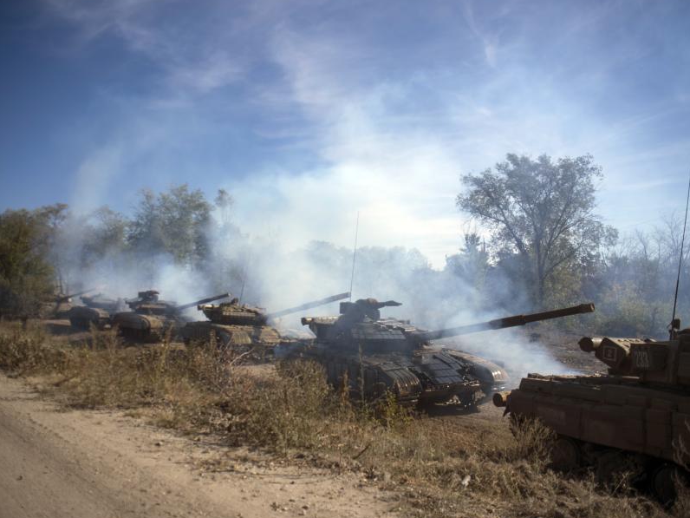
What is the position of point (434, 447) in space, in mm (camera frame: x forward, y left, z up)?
(6889, -1183, -2478)

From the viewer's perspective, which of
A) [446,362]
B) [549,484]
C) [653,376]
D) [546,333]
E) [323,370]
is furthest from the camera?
[546,333]

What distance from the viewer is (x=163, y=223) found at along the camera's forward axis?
1341 inches

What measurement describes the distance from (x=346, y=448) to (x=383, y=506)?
1.60 metres

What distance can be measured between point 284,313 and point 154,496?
44.8 feet

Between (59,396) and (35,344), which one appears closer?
(59,396)

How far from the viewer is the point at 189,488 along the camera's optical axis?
4747 millimetres

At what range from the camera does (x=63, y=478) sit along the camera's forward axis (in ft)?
15.9

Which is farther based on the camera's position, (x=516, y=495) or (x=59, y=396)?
(x=59, y=396)

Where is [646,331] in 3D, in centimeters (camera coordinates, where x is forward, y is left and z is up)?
(1996, -1154, -279)

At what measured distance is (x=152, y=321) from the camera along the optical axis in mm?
18923

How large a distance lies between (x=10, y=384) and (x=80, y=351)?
160 cm

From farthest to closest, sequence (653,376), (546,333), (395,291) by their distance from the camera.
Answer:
1. (395,291)
2. (546,333)
3. (653,376)

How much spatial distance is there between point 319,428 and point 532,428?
10.1ft

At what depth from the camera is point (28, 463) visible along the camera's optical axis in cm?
518

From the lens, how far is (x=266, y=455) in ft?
19.2

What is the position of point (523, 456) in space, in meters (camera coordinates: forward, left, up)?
(7.04, -2.40, -2.66)

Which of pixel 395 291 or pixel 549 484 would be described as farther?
pixel 395 291

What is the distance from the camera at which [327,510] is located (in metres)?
4.41

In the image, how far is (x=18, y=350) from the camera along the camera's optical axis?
1035 cm

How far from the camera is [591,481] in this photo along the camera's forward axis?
583 cm

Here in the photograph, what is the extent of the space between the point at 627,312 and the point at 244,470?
783 inches

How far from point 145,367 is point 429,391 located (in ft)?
17.9
